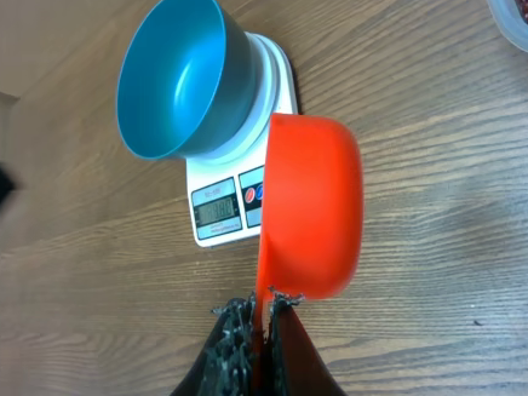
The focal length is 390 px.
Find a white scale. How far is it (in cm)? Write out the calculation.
Location: (225, 171)
Edges: (208, 245), (270, 40)
Size in pixels = sqrt((270 - 208)**2 + (245 - 40)**2) = 214 px
Actual size ~ 22.2 cm
Distance from the camera = focal length * actual size / size in pixels = 390 * 22.2 / 214 = 40.5 cm
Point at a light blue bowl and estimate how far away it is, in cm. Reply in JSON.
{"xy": [188, 76], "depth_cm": 44.3}
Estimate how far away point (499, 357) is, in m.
0.252
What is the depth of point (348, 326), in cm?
32.1
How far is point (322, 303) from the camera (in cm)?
33.9
